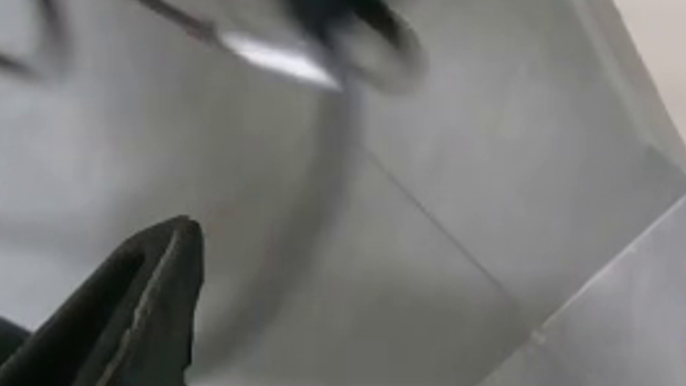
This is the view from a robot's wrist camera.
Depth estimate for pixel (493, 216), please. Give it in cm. Approximately 80.1 cm
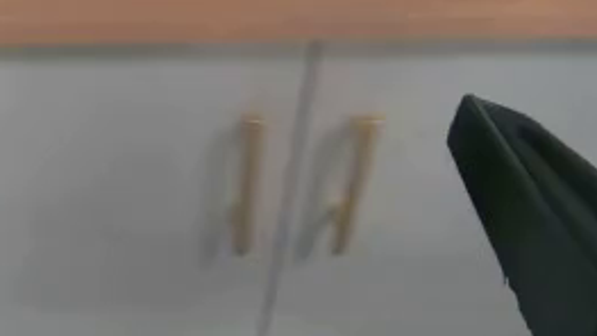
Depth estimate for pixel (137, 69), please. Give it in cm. Approximately 47.1 cm
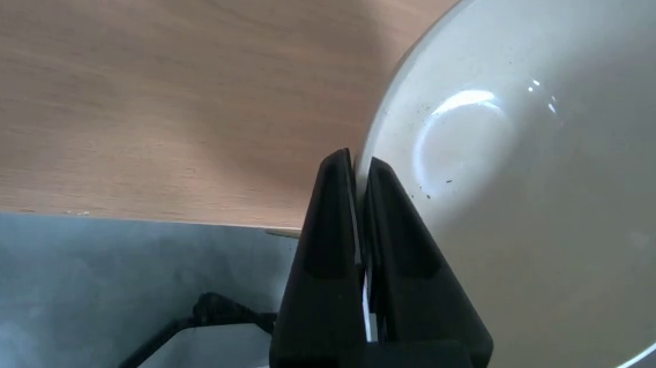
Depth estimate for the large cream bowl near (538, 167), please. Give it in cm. Approximately 18.0 cm
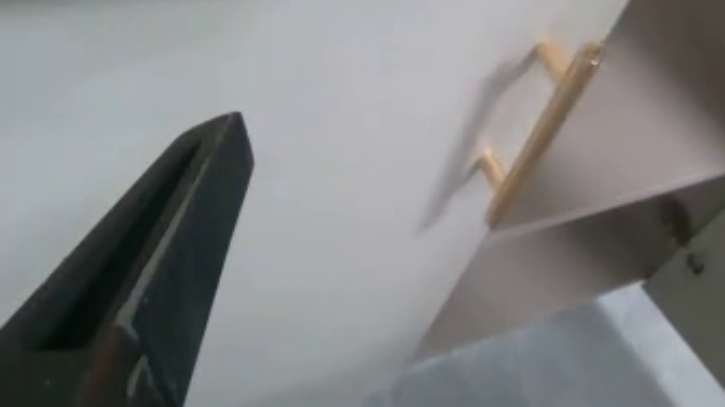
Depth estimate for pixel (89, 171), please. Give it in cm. Approximately 25.2 cm
